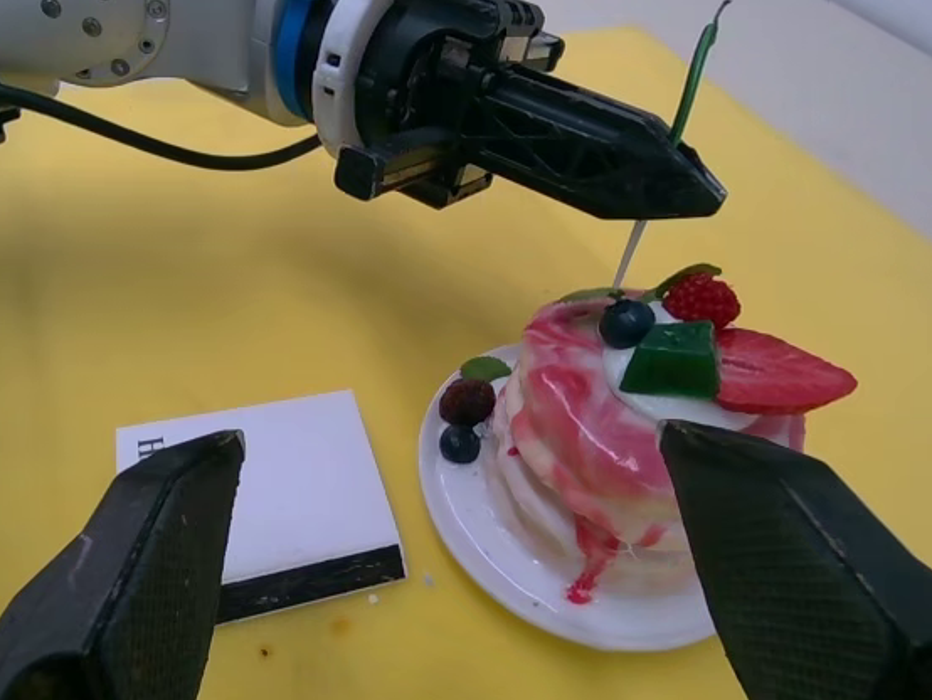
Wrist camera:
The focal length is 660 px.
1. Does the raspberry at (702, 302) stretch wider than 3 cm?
No.
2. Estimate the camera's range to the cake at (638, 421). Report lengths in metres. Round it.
Around 0.17 m.
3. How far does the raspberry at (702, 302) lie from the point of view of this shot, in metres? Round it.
It's about 0.17 m away.
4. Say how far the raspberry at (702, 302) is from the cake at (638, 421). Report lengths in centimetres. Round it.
Roughly 4 cm.
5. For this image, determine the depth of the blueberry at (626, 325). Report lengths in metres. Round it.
I'd estimate 0.17 m.
